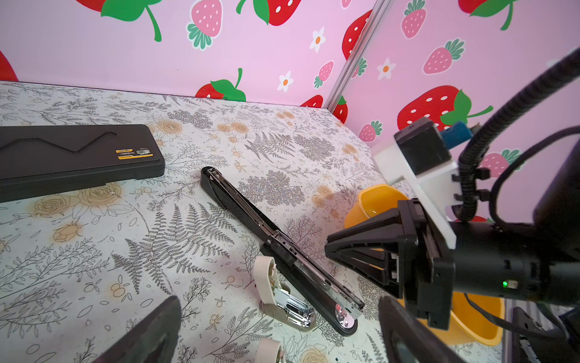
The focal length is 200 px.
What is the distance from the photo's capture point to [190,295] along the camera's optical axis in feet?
0.707

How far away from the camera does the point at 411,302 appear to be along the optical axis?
172 mm

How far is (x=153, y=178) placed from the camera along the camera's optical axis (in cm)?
29.3

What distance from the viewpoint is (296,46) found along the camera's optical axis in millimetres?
596

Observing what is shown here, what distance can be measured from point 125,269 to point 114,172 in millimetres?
118

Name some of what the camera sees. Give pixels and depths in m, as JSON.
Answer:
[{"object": "yellow tray", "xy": [377, 201], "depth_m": 0.434}, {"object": "long black stapler", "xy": [281, 247], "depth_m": 0.266}, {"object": "black case", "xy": [72, 156], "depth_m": 0.239}]

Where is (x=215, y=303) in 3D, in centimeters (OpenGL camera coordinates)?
(-7.2, -11.4, -22.0)

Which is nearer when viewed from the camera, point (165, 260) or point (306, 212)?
point (165, 260)

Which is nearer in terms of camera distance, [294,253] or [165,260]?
[165,260]

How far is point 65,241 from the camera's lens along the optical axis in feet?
0.669

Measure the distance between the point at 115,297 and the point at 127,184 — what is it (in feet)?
0.452

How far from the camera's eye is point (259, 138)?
1.553 feet

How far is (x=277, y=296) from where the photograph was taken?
229 millimetres

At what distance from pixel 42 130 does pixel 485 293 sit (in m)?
0.484

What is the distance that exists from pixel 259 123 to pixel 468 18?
0.606 metres

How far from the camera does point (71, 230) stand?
21.3 cm

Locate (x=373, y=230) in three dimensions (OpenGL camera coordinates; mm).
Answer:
(91, -37, -200)

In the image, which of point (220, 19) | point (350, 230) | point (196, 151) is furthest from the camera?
point (220, 19)
